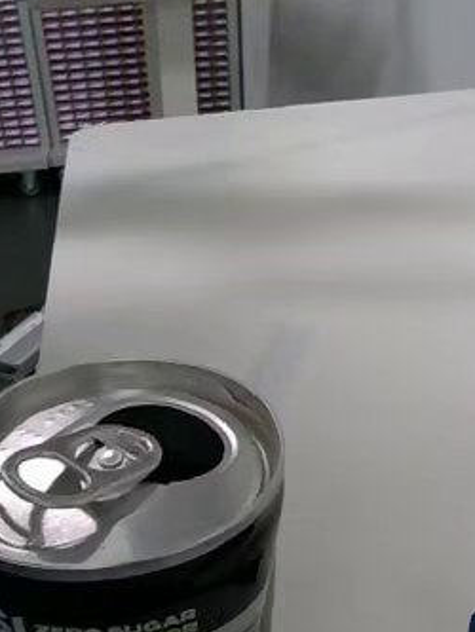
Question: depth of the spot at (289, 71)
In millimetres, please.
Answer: Approximately 2523 millimetres.

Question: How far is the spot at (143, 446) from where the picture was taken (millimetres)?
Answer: About 110 millimetres from the camera.

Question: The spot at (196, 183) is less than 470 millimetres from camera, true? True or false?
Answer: False.

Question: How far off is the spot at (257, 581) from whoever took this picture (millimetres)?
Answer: I'd estimate 98 millimetres.

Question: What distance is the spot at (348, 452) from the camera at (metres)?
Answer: It's 0.275 metres away.

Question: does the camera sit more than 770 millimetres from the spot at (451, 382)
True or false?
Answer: False.

